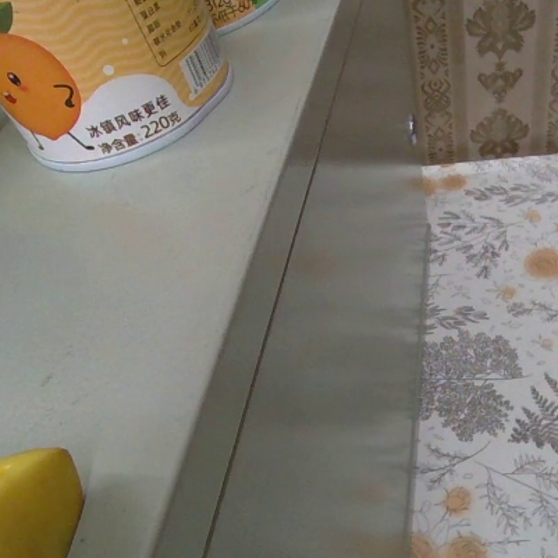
- how far forward must the claw go to be level with the fruit-printed can at (86,31)
Give it in centimetres. No need to be exact. Spell it out.
- Eight centimetres
- sideways move needed to align with the fruit-printed can at (86,31), in centimetres? No need to be exact. Spell it out.
- Left: seven centimetres
- Tell me the up/down offset of the fruit-printed can at (86,31) relative to the end effector's line of sight in the wrist image. Give it in centimetres. No need to be exact. Spell it out.
- Up: seven centimetres
